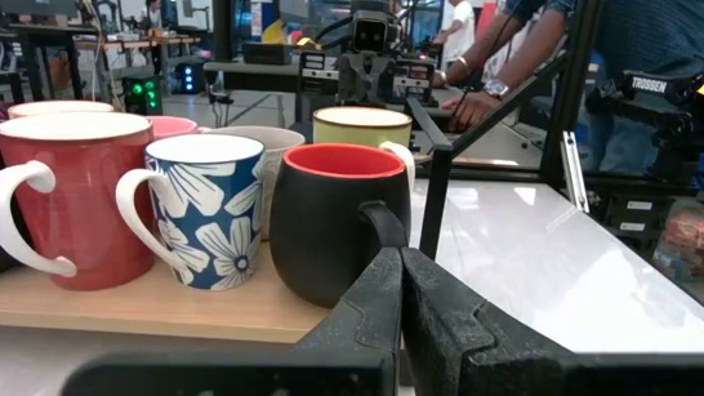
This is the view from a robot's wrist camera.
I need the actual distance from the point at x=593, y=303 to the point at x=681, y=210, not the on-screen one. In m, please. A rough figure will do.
0.64 m
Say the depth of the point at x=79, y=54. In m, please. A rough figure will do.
3.51 m
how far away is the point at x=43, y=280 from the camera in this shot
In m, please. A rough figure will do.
0.33 m
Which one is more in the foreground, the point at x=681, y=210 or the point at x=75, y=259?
the point at x=75, y=259
